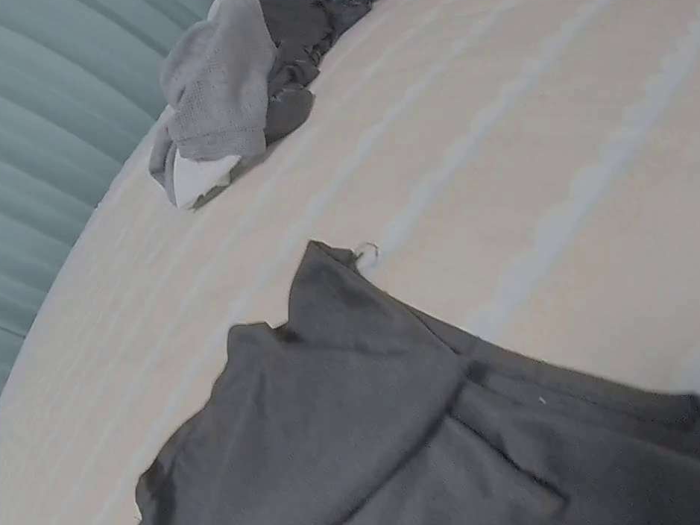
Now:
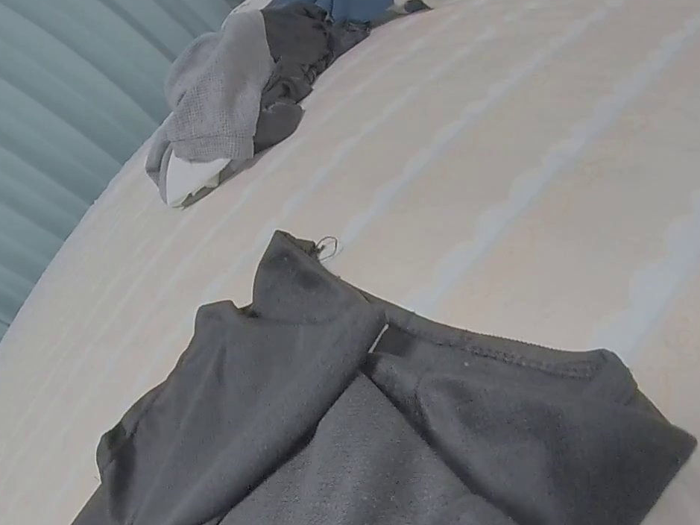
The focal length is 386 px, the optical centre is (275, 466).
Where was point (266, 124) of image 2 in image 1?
[276, 113]
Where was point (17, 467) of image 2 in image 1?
[49, 491]
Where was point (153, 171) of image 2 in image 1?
[158, 172]
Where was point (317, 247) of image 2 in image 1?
[354, 256]
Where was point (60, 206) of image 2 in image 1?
[60, 210]
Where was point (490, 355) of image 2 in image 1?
[571, 392]
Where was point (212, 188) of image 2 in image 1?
[224, 187]
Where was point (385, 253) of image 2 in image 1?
[436, 262]
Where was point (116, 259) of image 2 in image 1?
[128, 267]
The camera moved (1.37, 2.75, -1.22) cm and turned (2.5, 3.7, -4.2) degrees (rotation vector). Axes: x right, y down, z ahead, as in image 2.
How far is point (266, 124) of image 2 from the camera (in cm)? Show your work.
Match in image 1: (276, 113)
Lens distortion: too large to triangulate
Depth ~ 29.0 cm
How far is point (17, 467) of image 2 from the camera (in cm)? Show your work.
Match in image 1: (49, 491)
Lens distortion: too large to triangulate
Depth ~ 43.9 cm
